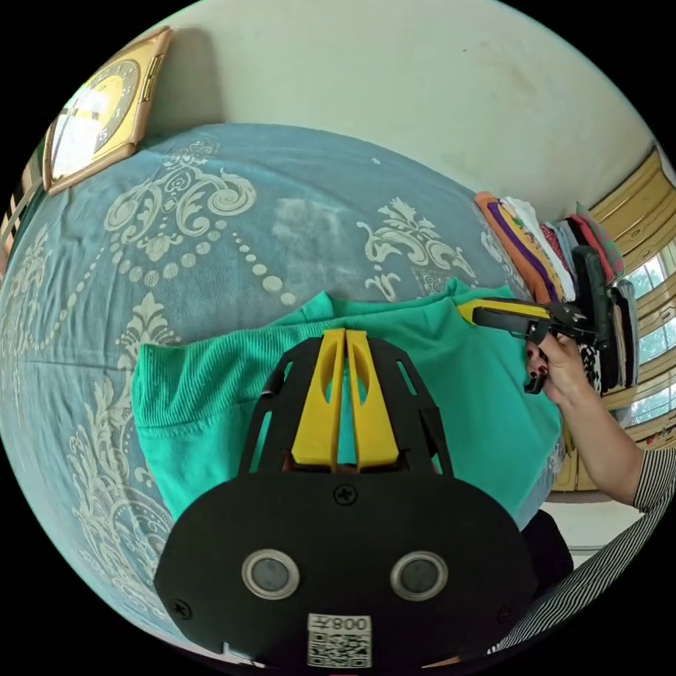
**Which one is closer to the lens, point (428, 166) or the blue patterned bedspread at (284, 223), in this image?**
the blue patterned bedspread at (284, 223)

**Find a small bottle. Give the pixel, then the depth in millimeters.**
no small bottle visible

**How much farther from the viewer is point (368, 171) than point (209, 293) in millimeters?**
~186 mm

**i need the depth for point (274, 260)
Answer in millimeters.**
~255 mm

**For this image, determine the depth of the green long sleeve at (211, 406). Answer in millimeters.**
~157 mm

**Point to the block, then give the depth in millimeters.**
block not found

